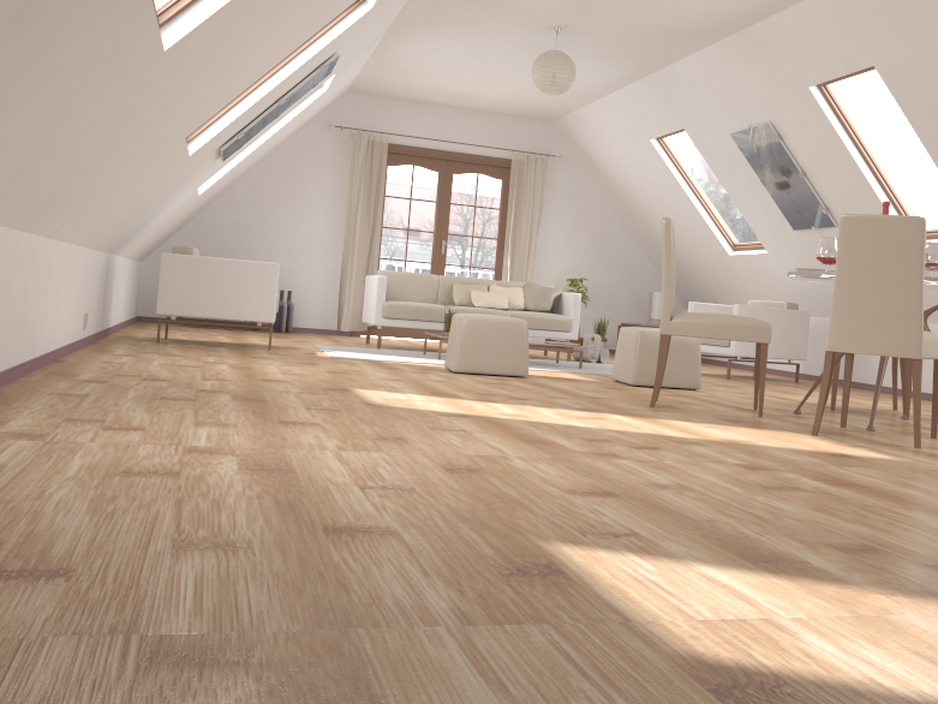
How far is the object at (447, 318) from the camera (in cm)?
863.6
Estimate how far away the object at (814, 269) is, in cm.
570.0
